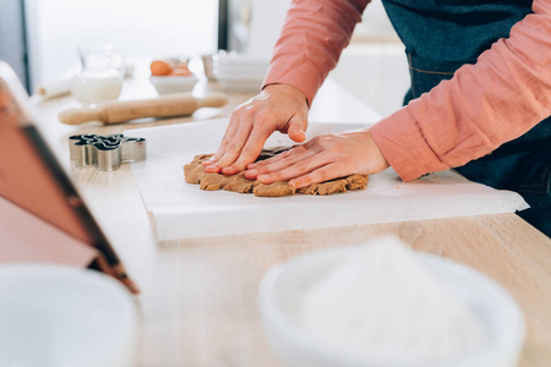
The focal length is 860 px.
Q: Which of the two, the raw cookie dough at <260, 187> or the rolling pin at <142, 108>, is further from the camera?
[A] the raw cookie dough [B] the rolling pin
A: B
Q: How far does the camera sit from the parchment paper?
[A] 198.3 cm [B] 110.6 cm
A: B
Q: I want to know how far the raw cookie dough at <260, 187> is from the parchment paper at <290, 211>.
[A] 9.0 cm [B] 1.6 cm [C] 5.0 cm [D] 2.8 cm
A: A
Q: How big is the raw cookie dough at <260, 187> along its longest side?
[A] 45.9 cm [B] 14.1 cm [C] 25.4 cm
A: C
